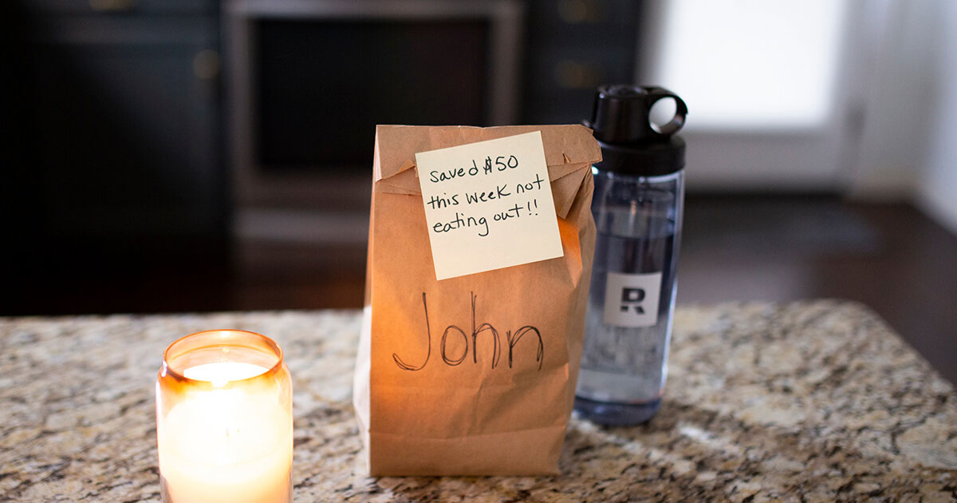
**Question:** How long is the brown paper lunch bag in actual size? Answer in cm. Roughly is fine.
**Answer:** 21 centimetres

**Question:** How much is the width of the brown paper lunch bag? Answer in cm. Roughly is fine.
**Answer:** 13 centimetres

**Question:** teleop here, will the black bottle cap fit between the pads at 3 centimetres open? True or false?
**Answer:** false

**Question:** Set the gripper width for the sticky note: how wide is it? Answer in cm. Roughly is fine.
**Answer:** 8 centimetres

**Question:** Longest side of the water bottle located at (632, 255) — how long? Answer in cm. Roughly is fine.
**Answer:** 23 centimetres

